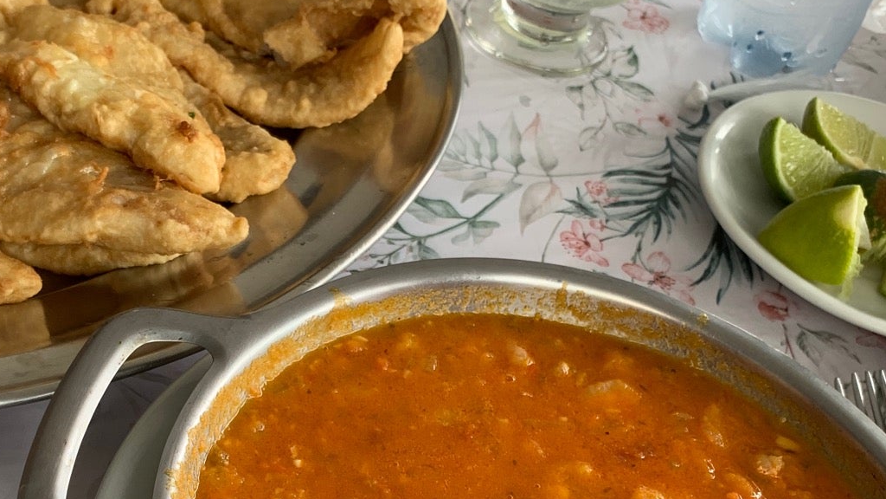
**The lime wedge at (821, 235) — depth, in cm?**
about 73.0 cm

